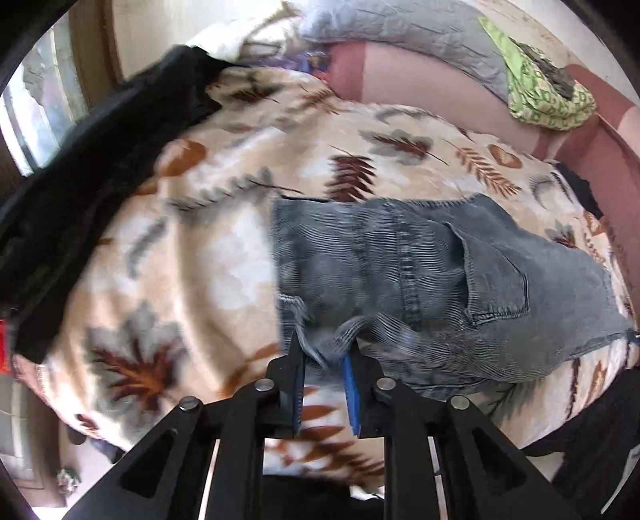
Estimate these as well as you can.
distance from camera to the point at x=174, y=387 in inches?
5.8 inches
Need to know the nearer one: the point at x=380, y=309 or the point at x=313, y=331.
The point at x=313, y=331
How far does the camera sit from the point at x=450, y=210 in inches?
9.1 inches
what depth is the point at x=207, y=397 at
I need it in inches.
5.8 inches
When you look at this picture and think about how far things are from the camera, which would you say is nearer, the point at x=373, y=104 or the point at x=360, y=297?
The point at x=360, y=297
